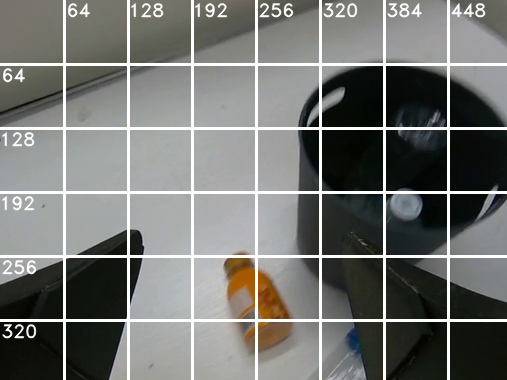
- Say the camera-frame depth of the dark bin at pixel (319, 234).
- 380 mm
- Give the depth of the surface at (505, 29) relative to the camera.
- 814 mm
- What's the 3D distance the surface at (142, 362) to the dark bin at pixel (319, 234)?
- 285 mm
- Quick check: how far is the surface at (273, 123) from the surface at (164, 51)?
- 308 mm
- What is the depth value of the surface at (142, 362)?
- 454 mm
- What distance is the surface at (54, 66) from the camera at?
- 690 mm
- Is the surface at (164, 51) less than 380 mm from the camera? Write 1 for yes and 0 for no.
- 0
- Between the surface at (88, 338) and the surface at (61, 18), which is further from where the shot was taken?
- the surface at (61, 18)
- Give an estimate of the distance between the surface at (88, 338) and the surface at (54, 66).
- 732 mm
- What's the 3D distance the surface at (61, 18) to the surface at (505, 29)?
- 930 mm
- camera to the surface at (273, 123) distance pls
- 647 mm
